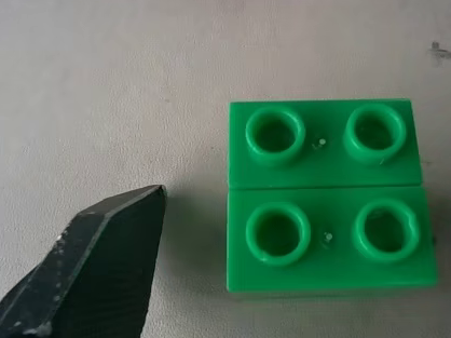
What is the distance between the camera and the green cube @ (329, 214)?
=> 7.7 cm
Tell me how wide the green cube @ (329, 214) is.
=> 3.6 cm
